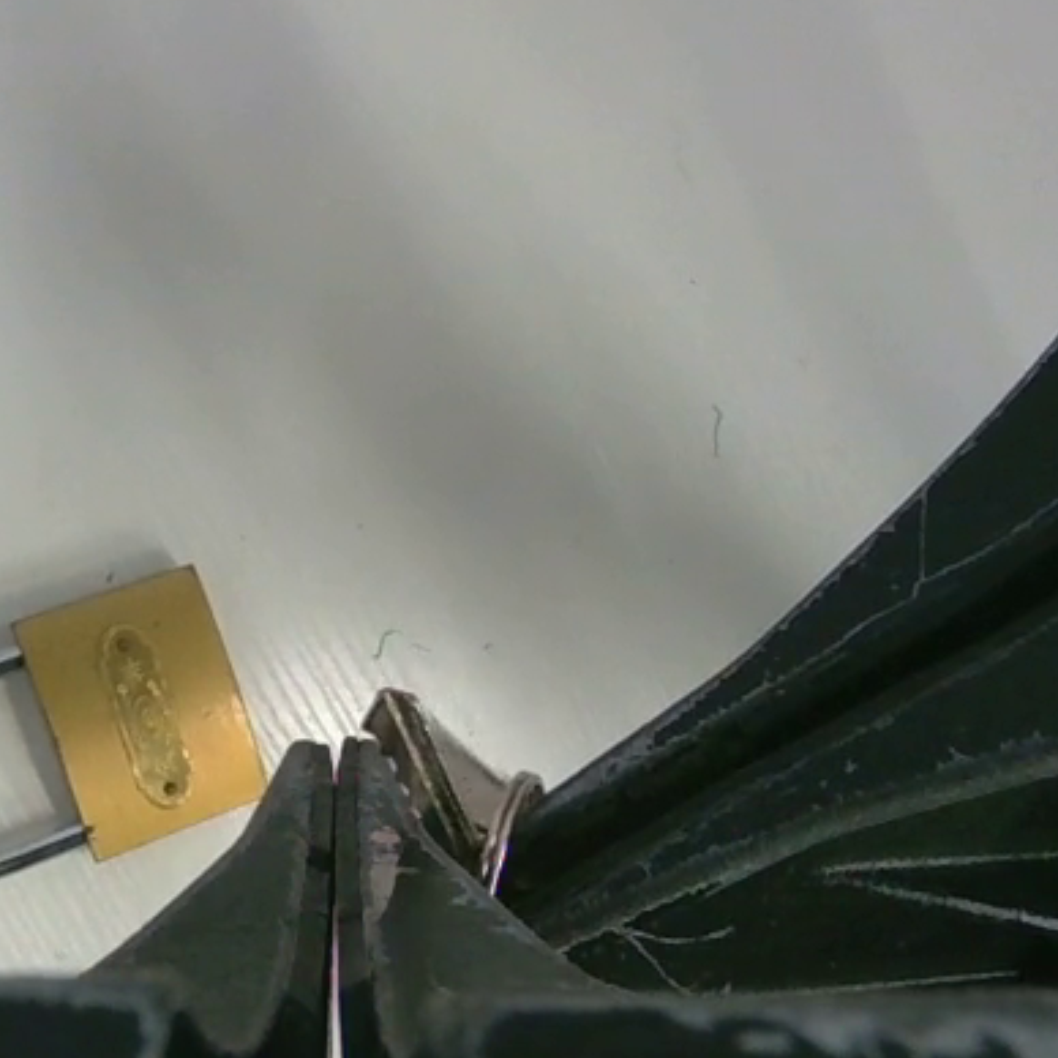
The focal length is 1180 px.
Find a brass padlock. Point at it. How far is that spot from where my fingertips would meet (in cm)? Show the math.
Where the fingertips would meet: at (341, 763), depth ≈ 14.9 cm
Brass padlock: at (124, 663), depth ≈ 30.4 cm
Ahead = object depth − fingertip depth = 30.4 − 14.9 = 15.5 cm
Right of the fingertips ≈ -5.8 cm
Down from the fingertips ≈ -0.6 cm
Total distance = √(ahead² + right² + down²) = √(15.5² + (-5.8)² + (-0.6)²) = 16.6 cm
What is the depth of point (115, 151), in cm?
32.1
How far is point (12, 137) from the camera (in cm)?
31.1
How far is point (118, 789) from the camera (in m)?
0.304
